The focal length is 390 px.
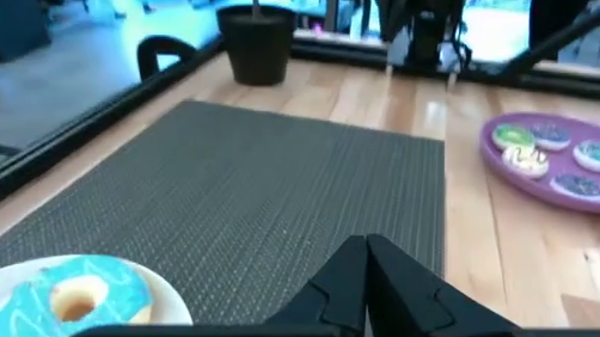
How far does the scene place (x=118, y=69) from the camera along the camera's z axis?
9.520ft

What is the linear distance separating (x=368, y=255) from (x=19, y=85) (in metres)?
3.188

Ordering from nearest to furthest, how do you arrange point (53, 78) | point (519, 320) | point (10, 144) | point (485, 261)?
point (519, 320), point (485, 261), point (10, 144), point (53, 78)

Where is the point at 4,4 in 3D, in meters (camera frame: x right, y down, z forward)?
(-2.093, -1.164, 2.986)

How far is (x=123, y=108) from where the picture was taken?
505mm

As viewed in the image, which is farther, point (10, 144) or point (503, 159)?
point (10, 144)

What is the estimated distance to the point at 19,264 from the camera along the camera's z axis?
27.4 cm

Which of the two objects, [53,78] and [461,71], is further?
[53,78]

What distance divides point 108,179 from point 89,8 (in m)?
4.456

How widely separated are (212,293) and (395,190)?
0.657ft

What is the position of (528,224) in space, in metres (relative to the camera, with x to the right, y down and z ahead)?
(0.214, 0.052, 0.341)

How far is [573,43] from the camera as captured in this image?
0.554 m

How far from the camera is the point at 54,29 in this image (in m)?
3.644

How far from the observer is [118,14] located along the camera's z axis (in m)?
3.922

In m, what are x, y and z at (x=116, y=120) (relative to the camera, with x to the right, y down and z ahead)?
(-0.222, -0.058, 0.493)

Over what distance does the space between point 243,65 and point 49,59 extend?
310.6 cm

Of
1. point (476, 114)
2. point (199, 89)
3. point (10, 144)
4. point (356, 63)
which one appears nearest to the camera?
point (476, 114)

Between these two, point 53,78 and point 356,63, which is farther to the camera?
point 53,78

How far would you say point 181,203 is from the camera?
1.187ft

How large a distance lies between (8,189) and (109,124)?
135mm

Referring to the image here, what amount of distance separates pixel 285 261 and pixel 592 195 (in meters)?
0.299

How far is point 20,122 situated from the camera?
7.349ft

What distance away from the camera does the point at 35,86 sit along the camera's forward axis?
2.645 metres
